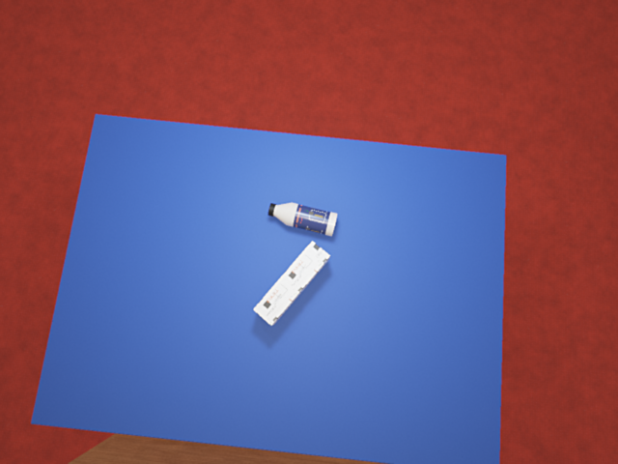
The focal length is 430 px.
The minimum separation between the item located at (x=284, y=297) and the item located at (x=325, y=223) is 1.1 inches.
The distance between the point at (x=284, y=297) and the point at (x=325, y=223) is 7.4 inches.
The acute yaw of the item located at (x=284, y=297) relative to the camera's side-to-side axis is 50 deg.
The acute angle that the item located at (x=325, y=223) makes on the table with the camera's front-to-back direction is 77 deg.
